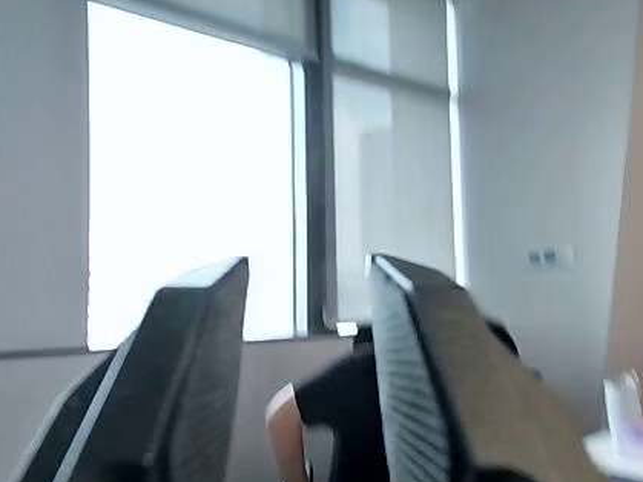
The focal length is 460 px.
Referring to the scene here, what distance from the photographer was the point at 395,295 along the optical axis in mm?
77

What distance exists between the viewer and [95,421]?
56mm

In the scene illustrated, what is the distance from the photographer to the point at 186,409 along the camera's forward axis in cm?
6.1

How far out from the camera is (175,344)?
6.3cm

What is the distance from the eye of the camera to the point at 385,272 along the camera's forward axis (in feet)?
0.271

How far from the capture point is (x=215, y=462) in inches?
2.80

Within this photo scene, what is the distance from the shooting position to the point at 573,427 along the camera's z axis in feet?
0.203
